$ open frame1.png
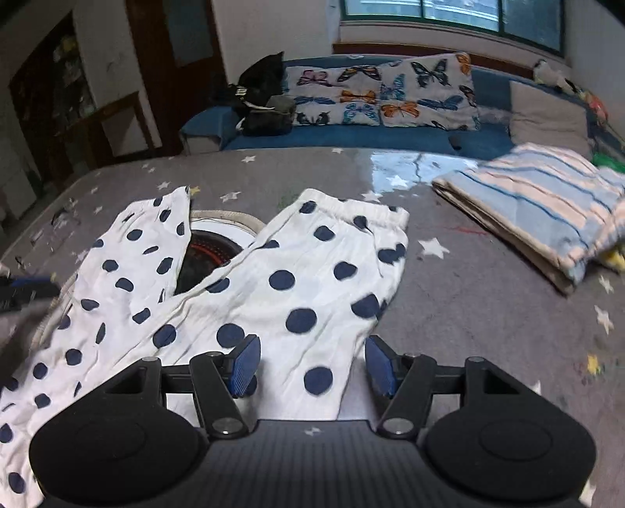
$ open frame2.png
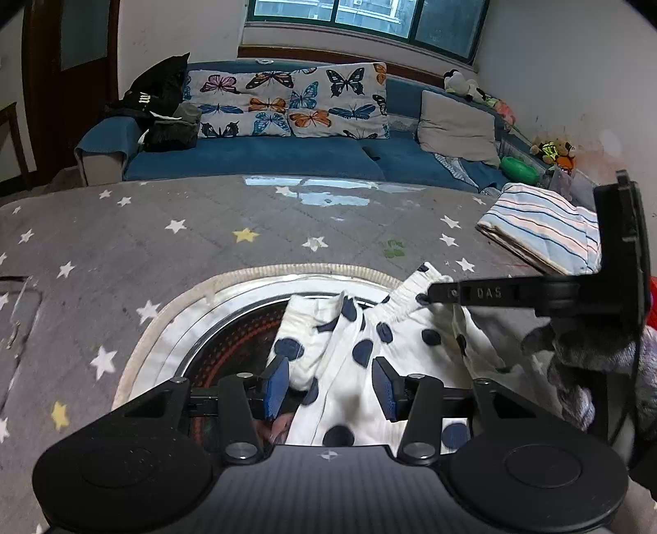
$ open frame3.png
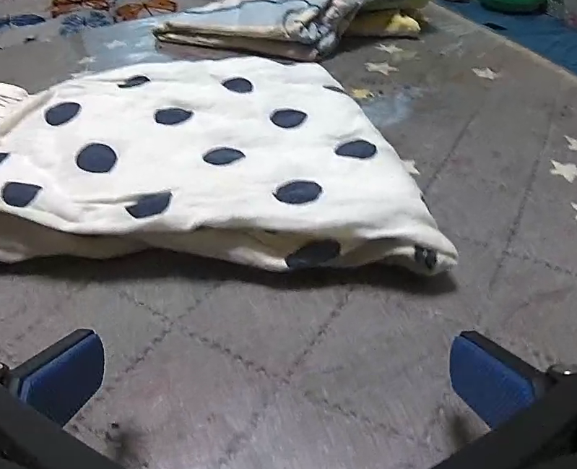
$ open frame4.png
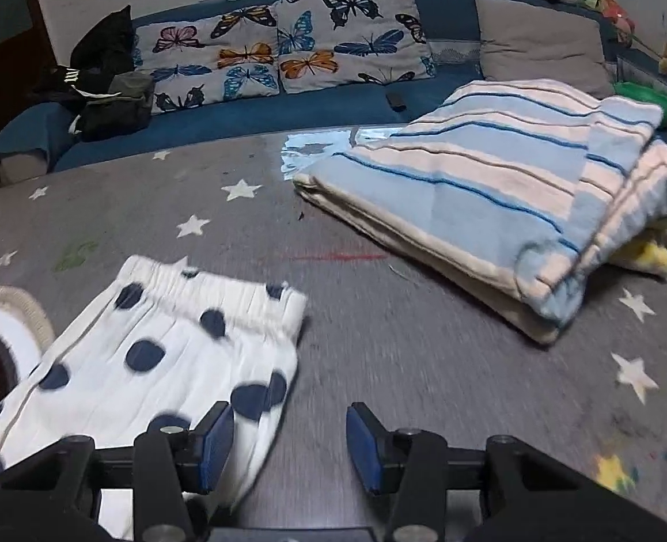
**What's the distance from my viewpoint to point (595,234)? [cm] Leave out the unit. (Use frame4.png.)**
18.4

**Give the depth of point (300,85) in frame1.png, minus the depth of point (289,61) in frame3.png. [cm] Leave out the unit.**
109.7

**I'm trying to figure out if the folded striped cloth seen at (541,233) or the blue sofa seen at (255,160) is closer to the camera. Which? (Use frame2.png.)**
folded striped cloth

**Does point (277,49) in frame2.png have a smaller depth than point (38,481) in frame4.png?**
no

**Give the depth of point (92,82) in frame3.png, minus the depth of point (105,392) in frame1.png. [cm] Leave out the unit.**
25.0

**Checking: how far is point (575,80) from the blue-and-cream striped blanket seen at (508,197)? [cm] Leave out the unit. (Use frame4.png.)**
171.5

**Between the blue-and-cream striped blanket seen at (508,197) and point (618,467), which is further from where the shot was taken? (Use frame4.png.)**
blue-and-cream striped blanket seen at (508,197)

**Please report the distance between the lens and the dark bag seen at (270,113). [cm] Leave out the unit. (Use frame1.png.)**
135.4

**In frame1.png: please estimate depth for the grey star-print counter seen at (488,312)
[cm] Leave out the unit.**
19.8

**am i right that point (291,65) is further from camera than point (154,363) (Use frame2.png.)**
yes

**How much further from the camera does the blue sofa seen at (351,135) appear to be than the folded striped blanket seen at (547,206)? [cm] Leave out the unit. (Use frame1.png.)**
112.0

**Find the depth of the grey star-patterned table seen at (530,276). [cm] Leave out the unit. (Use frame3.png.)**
22.1

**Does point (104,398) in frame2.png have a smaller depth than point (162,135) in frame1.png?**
yes

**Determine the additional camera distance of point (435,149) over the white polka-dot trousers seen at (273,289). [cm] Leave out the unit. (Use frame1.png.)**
94.6

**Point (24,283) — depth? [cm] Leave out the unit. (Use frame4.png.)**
26.1

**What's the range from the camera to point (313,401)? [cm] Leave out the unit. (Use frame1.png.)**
16.3

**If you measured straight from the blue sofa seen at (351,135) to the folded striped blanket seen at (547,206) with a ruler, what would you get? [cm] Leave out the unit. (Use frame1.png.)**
127.8

